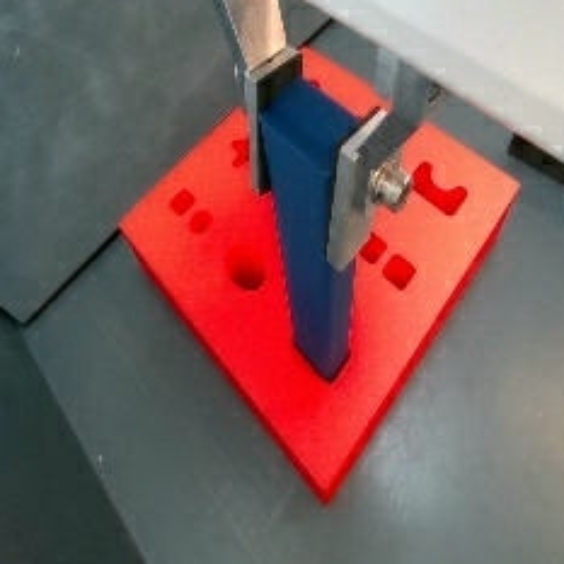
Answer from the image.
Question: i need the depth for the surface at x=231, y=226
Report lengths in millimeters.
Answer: around 299 mm

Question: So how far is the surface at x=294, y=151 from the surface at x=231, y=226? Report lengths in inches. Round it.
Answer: around 7 in

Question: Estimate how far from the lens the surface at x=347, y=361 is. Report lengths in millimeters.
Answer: around 243 mm

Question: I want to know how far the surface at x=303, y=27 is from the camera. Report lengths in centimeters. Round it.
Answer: around 46 cm

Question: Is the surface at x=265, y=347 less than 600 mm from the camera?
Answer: yes

